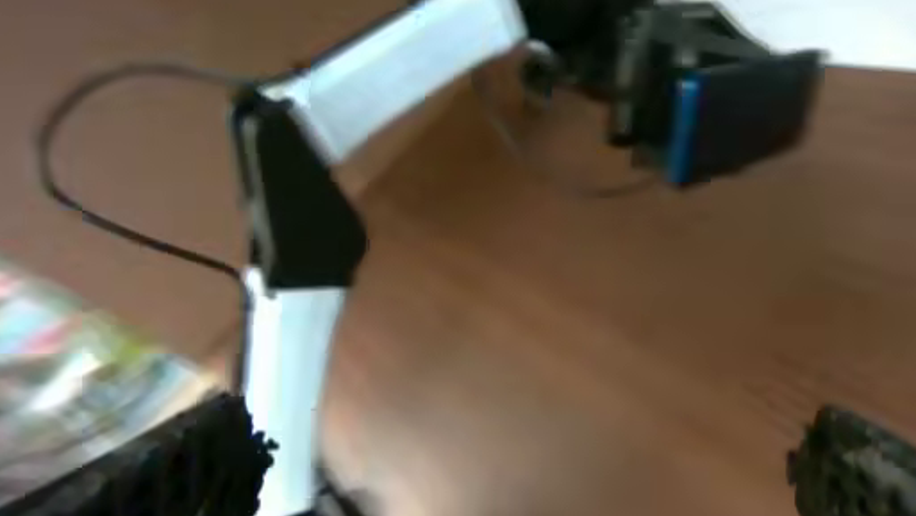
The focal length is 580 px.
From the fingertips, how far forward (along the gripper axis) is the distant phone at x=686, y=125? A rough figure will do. 0.26 meters
